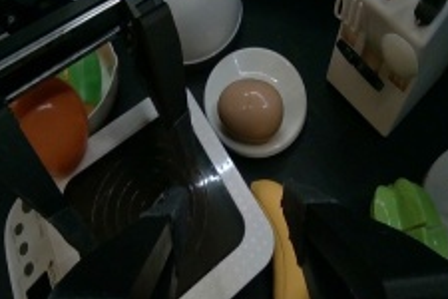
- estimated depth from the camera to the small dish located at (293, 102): 10.8 inches
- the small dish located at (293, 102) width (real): 3.4 inches
